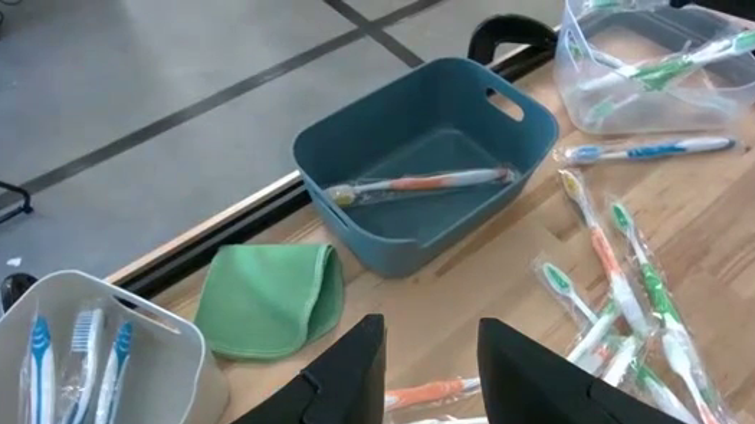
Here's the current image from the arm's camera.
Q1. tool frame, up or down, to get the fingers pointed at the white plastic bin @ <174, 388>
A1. Shift down.

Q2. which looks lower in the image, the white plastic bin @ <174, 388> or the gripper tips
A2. The white plastic bin @ <174, 388> is lower in the image.

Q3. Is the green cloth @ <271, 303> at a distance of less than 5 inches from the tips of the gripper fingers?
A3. nope

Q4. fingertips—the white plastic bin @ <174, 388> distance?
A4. Looks like 11.6 inches.

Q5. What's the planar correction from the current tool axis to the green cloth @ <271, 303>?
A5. It's 4.0 inches left and 4.0 inches down in the gripper's frame.

